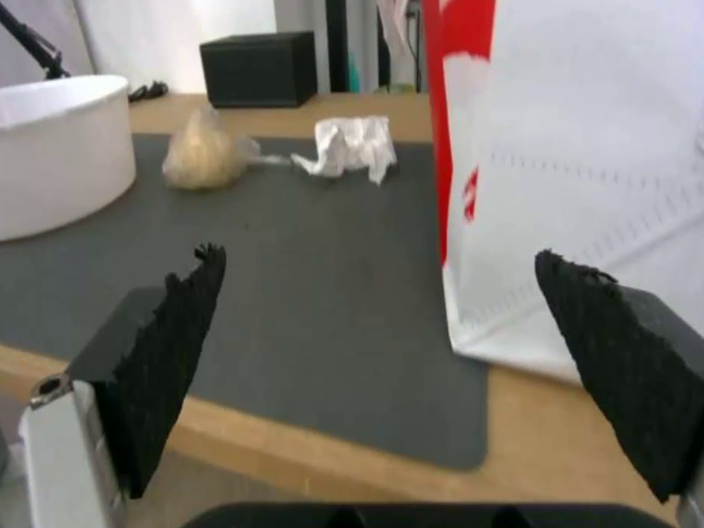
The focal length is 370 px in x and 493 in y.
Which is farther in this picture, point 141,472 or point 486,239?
point 486,239

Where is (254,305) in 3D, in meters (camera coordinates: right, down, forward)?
(-0.074, 0.024, 0.285)

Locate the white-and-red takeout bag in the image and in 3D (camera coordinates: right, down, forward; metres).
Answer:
(593, 160), at (0.111, -0.035, 0.171)

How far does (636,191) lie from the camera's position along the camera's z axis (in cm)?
16.6

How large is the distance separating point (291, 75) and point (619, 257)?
643 mm

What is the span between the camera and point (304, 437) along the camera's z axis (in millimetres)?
205

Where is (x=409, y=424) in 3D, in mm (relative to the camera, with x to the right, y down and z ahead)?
(32, 67, 207)

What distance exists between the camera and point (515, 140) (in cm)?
18.7

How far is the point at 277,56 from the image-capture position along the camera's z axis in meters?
0.700

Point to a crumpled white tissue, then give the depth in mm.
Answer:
[351, 147], 444 mm

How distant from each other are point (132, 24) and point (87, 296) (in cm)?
83.9

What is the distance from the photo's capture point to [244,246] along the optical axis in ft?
1.130

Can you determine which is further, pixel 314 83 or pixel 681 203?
pixel 314 83

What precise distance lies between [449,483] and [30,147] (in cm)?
42.3

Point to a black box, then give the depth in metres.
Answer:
(258,68), 0.721 metres

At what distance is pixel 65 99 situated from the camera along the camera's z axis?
506 millimetres

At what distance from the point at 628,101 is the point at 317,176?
1.083ft

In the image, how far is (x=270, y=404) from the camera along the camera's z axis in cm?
22.2

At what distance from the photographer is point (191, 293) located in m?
0.101

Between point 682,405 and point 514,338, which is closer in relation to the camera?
point 682,405
